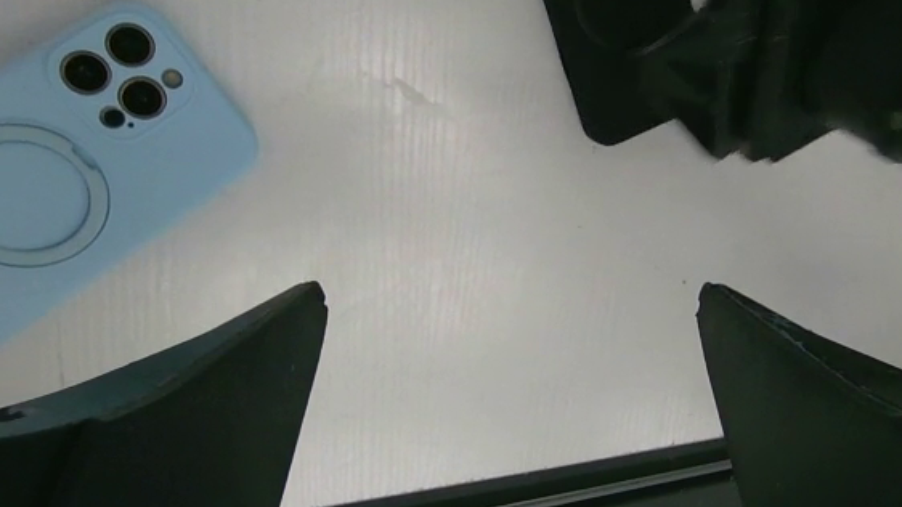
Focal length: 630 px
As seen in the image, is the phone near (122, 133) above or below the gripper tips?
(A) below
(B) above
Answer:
B
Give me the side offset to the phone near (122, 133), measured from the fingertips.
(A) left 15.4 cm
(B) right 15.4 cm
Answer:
A
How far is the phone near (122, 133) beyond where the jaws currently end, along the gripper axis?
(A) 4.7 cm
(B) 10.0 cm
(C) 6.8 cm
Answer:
B
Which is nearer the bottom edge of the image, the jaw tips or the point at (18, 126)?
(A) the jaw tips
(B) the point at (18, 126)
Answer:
A
